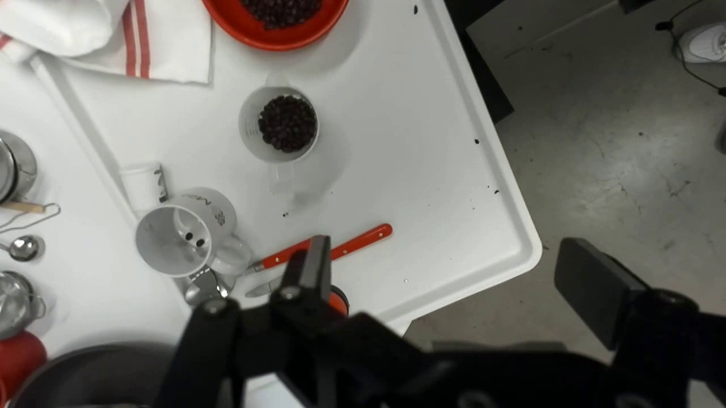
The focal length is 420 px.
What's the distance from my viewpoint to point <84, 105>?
about 49.8 cm
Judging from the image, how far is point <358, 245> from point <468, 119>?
about 20.6 cm
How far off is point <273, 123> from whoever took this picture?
about 49.5 cm
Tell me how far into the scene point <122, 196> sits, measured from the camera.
about 49.6 cm
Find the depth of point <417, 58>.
about 49.6 cm
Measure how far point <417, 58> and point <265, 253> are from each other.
about 30.8 cm
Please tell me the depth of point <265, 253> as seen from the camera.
about 53.6 cm
